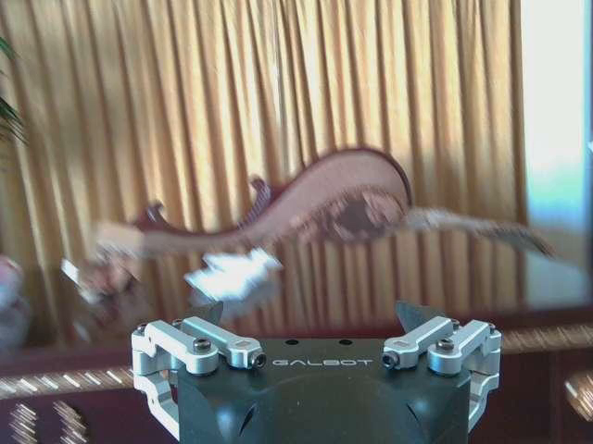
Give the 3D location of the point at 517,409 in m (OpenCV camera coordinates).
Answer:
(0.219, 0.180, 0.349)

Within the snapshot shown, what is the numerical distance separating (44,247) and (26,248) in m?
0.134

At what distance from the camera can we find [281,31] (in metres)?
2.338

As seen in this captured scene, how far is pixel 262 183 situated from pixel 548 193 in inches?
59.41

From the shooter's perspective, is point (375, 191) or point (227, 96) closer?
point (375, 191)

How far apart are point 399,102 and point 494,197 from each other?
0.928 m

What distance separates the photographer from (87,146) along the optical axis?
2430mm

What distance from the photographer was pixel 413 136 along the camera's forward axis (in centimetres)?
244.2

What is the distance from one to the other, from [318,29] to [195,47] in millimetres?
808

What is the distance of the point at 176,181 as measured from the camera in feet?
8.090

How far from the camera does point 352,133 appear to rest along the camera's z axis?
2449mm

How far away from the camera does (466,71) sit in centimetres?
239.4

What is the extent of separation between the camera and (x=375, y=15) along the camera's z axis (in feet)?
7.723

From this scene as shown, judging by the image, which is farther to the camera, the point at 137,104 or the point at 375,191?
the point at 137,104

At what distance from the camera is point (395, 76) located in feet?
7.853

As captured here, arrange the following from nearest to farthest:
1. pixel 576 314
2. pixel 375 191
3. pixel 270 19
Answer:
pixel 576 314 → pixel 375 191 → pixel 270 19

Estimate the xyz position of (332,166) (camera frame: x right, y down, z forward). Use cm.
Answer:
(20.8, -30.0, 189.6)

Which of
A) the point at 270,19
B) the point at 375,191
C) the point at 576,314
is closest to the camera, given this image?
the point at 576,314

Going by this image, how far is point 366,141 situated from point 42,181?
7.301 feet

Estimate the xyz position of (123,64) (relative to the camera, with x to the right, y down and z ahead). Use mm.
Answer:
(-1108, -1054, 2363)

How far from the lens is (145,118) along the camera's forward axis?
2.411m

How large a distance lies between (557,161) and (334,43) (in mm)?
1486
